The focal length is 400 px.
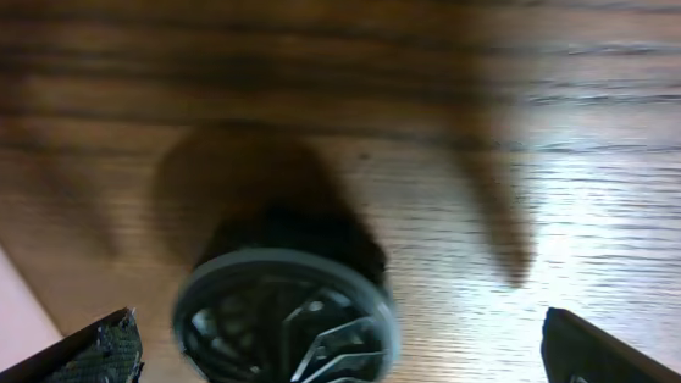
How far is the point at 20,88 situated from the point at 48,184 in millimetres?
25

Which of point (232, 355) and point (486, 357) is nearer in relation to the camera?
point (232, 355)

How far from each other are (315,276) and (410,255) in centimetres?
3.1

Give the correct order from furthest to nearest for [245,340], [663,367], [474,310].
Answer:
[474,310]
[245,340]
[663,367]

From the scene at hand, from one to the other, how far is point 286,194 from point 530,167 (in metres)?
0.056

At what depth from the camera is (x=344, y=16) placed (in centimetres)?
7.5

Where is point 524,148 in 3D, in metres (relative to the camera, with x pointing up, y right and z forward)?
(0.009, 0.040, 0.087)

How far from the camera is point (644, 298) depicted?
10.7 centimetres

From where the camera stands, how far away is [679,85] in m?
0.079

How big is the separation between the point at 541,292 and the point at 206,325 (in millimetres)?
87

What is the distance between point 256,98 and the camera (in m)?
0.084

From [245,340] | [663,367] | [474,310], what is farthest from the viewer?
[474,310]

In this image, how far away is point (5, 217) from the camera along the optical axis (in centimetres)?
10.5

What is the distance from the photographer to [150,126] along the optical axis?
0.089 m

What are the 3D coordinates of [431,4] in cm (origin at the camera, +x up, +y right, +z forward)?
(3.5, 1.7, 7.3)

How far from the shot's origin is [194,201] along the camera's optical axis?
3.90 inches

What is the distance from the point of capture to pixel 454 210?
9.6cm

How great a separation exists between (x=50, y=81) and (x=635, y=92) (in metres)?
0.123

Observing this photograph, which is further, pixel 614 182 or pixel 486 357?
pixel 486 357

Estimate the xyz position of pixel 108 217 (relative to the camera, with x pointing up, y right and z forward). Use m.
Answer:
(-0.007, -0.062, 0.103)

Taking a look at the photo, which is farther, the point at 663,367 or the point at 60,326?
the point at 60,326

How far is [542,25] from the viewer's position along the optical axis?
0.074 meters

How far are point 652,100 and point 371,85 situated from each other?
56mm
